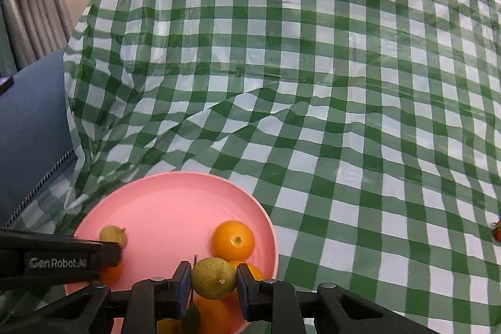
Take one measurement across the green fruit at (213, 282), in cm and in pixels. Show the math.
Real size ≈ 2.3 cm
Edges: (213, 257), (213, 300)
Size in pixels = 300 - 257 = 43 px
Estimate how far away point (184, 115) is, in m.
0.413
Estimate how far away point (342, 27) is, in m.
0.353
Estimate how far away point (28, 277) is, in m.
0.081
